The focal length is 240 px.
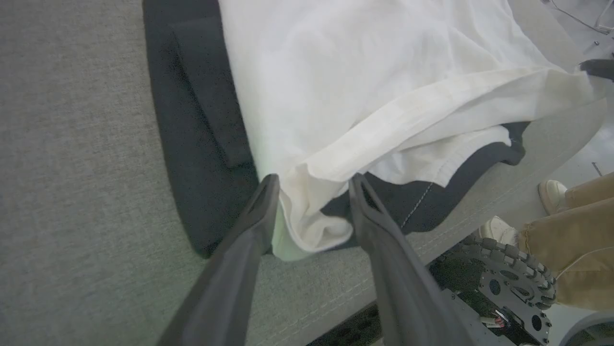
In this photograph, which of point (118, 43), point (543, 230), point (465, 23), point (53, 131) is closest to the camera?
point (53, 131)

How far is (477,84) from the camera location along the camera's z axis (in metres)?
0.171

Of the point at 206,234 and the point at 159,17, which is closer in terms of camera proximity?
the point at 206,234

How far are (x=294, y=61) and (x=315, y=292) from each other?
0.149 metres

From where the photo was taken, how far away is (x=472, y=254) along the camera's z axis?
432 millimetres

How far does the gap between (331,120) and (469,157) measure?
0.108 meters

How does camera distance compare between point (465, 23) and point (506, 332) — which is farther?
point (506, 332)

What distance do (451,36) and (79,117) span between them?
10.54 inches

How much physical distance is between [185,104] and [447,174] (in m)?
0.178

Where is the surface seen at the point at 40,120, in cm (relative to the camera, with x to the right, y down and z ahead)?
(-14.5, -2.4, 12.2)

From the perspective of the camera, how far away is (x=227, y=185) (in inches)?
5.57

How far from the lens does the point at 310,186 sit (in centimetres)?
12.2

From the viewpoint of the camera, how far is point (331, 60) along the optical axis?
15.2 cm

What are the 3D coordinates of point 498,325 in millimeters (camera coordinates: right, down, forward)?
(329, 273, 382)

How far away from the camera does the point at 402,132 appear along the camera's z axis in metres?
0.143

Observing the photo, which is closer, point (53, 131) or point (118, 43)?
point (53, 131)

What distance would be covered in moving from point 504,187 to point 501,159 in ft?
0.249

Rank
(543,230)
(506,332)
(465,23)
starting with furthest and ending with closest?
1. (543,230)
2. (506,332)
3. (465,23)

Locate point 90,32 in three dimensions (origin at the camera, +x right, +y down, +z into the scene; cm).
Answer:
(-13.5, -8.4, 14.2)

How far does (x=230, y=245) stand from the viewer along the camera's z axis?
0.077 metres

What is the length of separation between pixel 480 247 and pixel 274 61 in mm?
501

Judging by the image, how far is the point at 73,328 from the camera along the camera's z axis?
0.107 metres

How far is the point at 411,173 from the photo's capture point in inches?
6.50
